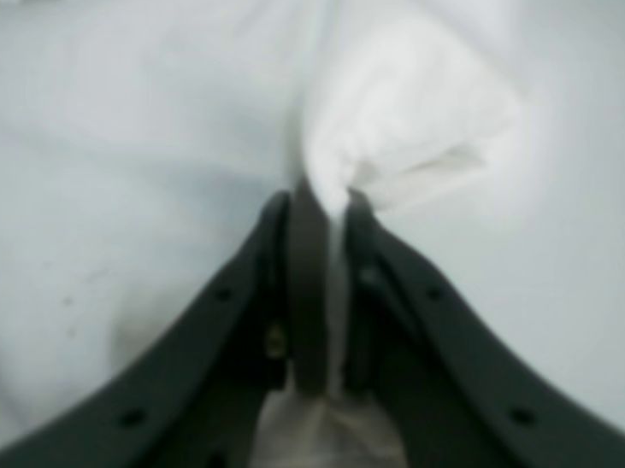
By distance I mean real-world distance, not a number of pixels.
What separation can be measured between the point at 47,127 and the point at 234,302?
0.12 metres

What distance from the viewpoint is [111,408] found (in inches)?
2.32

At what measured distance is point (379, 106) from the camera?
0.12 m

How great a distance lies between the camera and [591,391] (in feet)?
0.33

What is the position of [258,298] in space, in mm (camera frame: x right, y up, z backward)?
(-10, -12, -88)

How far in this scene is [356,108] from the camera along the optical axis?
0.391ft

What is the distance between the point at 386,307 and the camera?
3.42 inches

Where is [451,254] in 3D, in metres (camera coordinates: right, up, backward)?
(0.035, -0.005, -0.116)

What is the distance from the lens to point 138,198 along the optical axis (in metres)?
0.15

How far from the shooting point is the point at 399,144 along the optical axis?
119 millimetres

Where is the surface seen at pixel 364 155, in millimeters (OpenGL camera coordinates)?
(13, 20, -119)

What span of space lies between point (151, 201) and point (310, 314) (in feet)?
0.26

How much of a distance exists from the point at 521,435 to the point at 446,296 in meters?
0.03

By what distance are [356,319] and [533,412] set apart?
0.04 m

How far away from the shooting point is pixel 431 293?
0.08 m

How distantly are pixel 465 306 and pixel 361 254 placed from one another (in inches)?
0.98

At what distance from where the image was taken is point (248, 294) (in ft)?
0.27

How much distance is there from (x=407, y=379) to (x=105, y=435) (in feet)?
0.16
